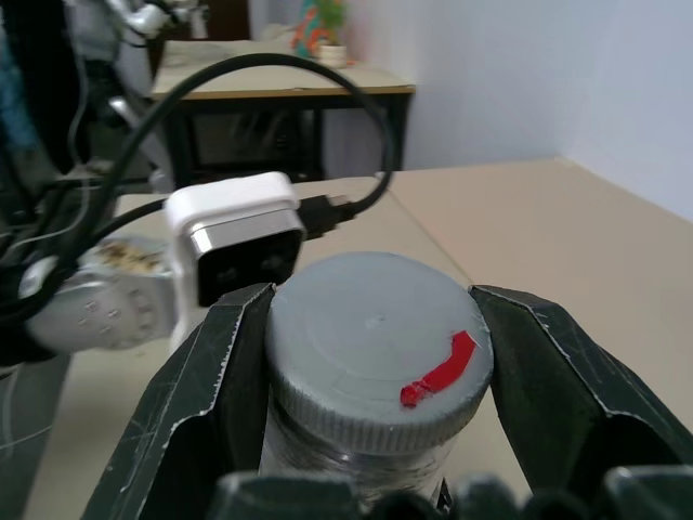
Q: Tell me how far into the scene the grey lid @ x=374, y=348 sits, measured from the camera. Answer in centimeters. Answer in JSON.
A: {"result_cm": 8.1}
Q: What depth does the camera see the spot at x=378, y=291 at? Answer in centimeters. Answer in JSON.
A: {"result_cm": 9.4}
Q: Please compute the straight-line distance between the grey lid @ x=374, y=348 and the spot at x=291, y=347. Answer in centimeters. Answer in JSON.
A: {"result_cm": 1.6}
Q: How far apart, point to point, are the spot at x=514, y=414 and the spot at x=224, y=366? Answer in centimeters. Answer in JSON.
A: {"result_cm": 5.3}
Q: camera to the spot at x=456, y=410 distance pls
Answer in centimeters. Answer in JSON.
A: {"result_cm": 7.3}
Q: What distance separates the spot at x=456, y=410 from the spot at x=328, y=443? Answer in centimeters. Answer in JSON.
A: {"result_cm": 2.3}
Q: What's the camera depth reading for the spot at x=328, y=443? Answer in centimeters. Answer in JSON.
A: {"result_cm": 7.7}
